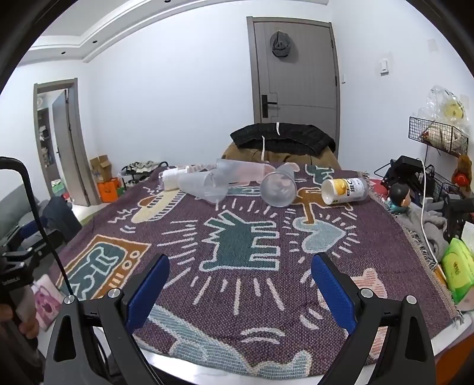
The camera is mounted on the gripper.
Width across the frosted cup @ 277,186, please. No need to be exact. Write numbers in words. Three inches.
the depth at the frosted cup @ 277,186? No need to be exact. Write numbers in words. Sixteen inches.
